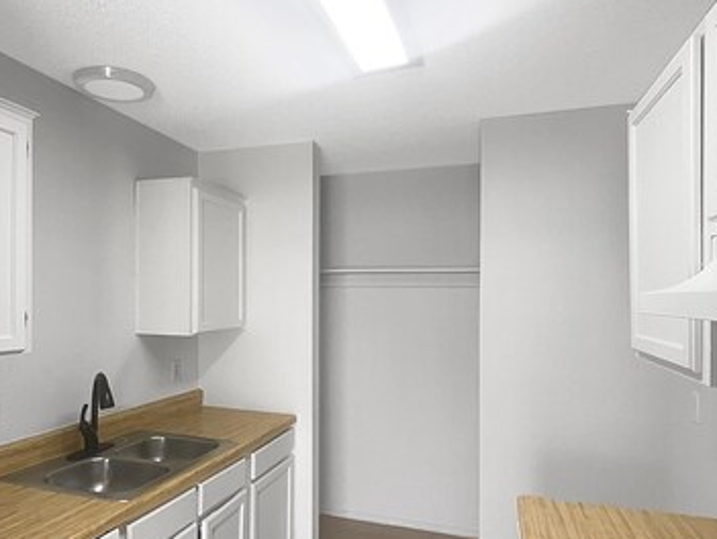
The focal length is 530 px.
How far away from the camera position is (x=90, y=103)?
7.48 ft

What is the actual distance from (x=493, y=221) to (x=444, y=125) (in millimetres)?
570

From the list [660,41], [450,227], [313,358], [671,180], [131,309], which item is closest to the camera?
[671,180]

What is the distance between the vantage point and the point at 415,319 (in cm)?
364

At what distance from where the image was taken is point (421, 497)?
3540 millimetres

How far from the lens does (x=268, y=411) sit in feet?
9.65

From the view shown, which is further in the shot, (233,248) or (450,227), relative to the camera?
(450,227)

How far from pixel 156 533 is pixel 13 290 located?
2.98 feet

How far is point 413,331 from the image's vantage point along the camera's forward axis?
143 inches

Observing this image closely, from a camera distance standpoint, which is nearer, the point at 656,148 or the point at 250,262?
the point at 656,148

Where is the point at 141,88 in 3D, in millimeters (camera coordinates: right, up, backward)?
(-877, 717, -2038)

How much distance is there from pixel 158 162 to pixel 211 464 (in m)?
1.67

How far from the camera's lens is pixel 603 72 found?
2.34 m

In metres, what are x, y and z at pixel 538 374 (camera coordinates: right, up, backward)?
(0.82, -0.52, -2.67)

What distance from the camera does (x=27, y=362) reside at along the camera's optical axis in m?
1.83

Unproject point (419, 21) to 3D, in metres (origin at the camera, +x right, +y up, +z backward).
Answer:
(0.17, 0.80, -1.83)

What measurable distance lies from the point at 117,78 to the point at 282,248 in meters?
1.34

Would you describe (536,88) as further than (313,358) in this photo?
No

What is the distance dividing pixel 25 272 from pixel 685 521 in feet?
7.24

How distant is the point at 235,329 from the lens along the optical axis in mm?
3021

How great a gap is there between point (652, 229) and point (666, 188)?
5.9 inches

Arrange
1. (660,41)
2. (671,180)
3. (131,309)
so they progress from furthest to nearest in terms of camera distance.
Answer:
(131,309) > (660,41) > (671,180)

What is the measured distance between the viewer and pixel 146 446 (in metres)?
2.26
